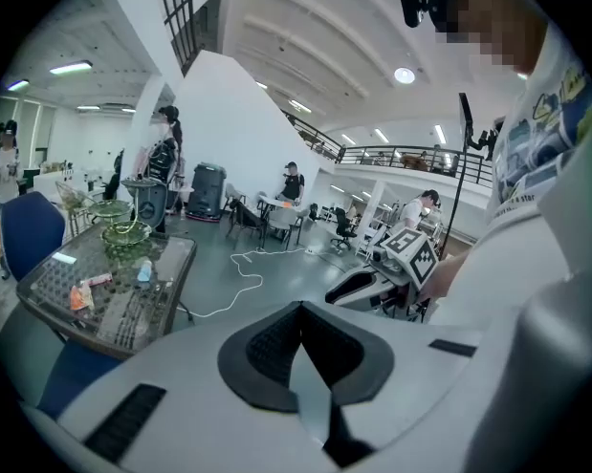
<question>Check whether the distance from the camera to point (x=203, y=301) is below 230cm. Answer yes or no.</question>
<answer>yes</answer>
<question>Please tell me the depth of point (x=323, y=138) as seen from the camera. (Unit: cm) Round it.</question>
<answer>about 514cm</answer>
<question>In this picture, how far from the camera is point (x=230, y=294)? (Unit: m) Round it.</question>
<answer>about 1.25m</answer>
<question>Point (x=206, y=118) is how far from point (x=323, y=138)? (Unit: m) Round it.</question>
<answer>about 4.53m</answer>
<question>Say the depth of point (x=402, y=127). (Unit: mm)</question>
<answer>about 3252mm</answer>
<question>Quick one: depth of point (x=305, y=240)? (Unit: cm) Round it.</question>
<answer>about 349cm</answer>
